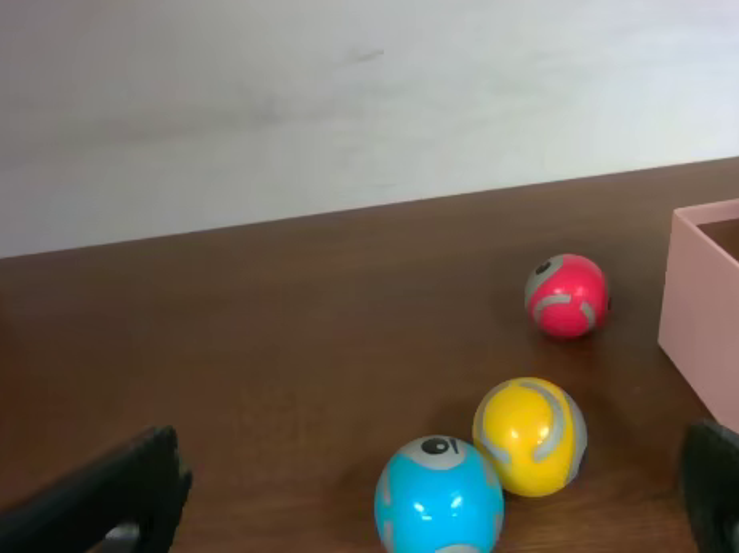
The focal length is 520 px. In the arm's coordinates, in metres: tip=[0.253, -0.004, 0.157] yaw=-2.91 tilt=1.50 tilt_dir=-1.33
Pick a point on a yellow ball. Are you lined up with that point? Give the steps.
Yellow ball: at (528, 419)
Going straight down, the gripper lands: below the picture
Gap right in the picture ≈ 0.029 m
Gap up in the picture ≈ 0.114 m
Picture right, in the arm's axes = (cos(yaw), sin(yaw)) = (cos(-2.91), sin(-2.91)) = (-0.973, -0.230)
Picture up, in the arm's axes = (-sin(yaw), cos(yaw)) = (0.230, -0.973)
Move = gap right × picture right + gap up × picture up = 0.029 × (-0.973, -0.230) + 0.114 × (0.230, -0.973) = (-0.002, -0.118) m
New position = tip + move = (0.253, -0.004) + (-0.002, -0.118) = (0.251, -0.122) m
Length of the move = √((-0.002)² + (-0.118)²) = 0.118 m
Lined up (within 0.02 m)? 0.118 ≥ 0.02, so no
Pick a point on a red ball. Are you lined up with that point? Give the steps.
Red ball: at (568, 290)
Going straight down, the gripper lands: below the picture
Gap right in the picture ≈ 0.073 m
Gap up in the picture ≈ 0.229 m
Picture right, in the arm's axes = (cos(yaw), sin(yaw)) = (cos(-2.91), sin(-2.91)) = (-0.973, -0.230)
Picture up, in the arm's axes = (-sin(yaw), cos(yaw)) = (0.230, -0.973)
Move = gap right × picture right + gap up × picture up = 0.073 × (-0.973, -0.230) + 0.229 × (0.230, -0.973) = (-0.018, -0.240) m
New position = tip + move = (0.253, -0.004) + (-0.018, -0.240) = (0.235, -0.244) m
Length of the move = √((-0.018)² + (-0.240)²) = 0.241 m
Lined up (within 0.02 m)? 0.241 ≥ 0.02, so no
